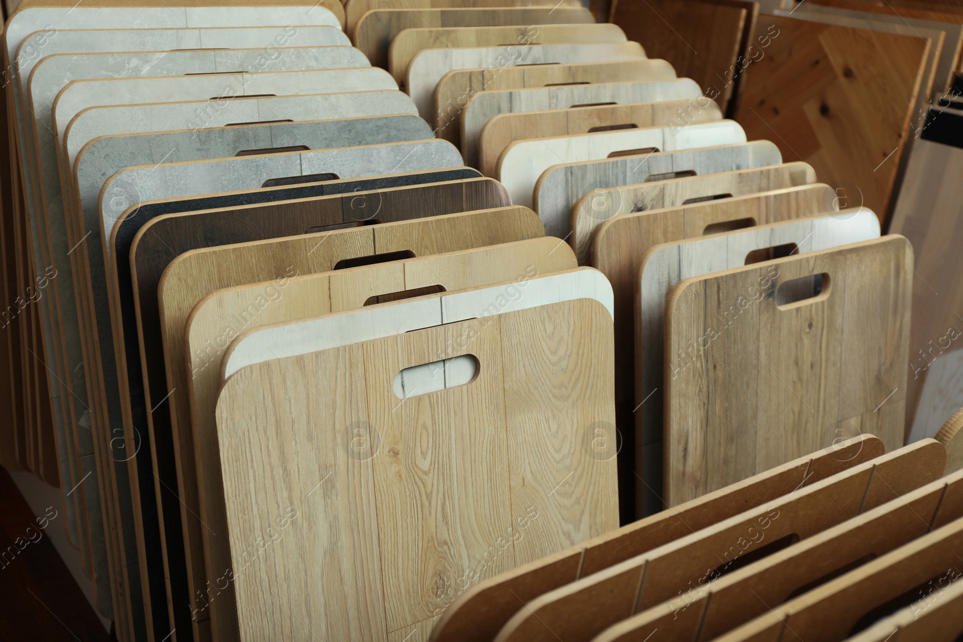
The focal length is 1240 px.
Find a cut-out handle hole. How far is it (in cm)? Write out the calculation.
Location: (436, 376)
Edges: (392, 387), (478, 365)
Span in pixels = √((478 − 392)² + (387 − 365)²) = 89 px
Actual span ≈ 9.5 cm
Distance from the camera = focal length × actual span / span in pixels = 1240 × 9.5 / 89 = 132.4 cm
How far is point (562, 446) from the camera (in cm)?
141.6
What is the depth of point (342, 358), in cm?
127.0
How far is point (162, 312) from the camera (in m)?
1.306
